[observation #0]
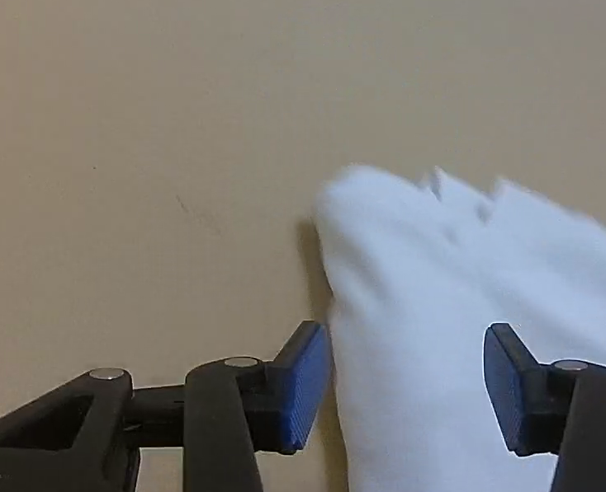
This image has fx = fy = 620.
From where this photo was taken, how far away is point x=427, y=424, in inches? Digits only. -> 9.2
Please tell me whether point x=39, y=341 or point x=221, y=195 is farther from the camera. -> point x=221, y=195
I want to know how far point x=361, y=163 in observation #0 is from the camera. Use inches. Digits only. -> 15.1
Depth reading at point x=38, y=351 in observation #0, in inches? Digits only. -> 10.0
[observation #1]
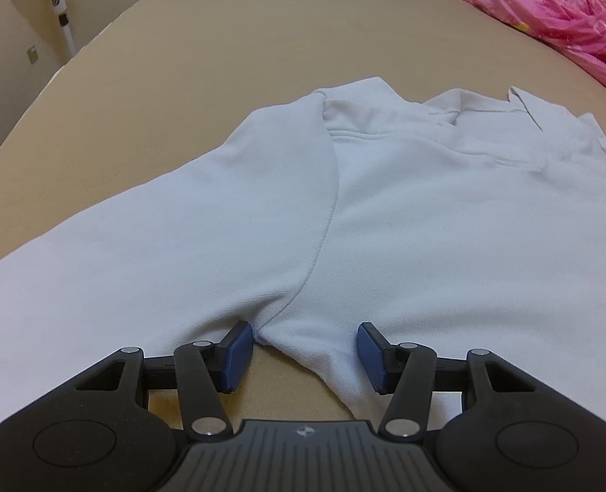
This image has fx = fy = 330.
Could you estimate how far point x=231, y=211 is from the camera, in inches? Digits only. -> 8.0
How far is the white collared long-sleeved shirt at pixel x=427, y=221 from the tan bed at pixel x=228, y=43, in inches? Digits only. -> 15.5
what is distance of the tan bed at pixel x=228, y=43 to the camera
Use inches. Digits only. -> 15.8
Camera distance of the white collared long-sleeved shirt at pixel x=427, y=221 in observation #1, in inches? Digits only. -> 7.3
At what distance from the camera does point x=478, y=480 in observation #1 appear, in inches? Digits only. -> 1.6
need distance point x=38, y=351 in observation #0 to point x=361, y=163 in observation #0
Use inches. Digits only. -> 8.8
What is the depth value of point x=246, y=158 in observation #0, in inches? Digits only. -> 13.9
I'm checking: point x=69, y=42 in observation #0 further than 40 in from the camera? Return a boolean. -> False
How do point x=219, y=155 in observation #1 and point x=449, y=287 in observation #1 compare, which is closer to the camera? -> point x=449, y=287 in observation #1
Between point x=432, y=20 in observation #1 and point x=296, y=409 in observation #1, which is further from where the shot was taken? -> point x=432, y=20 in observation #1
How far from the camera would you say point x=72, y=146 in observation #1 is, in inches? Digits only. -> 10.2
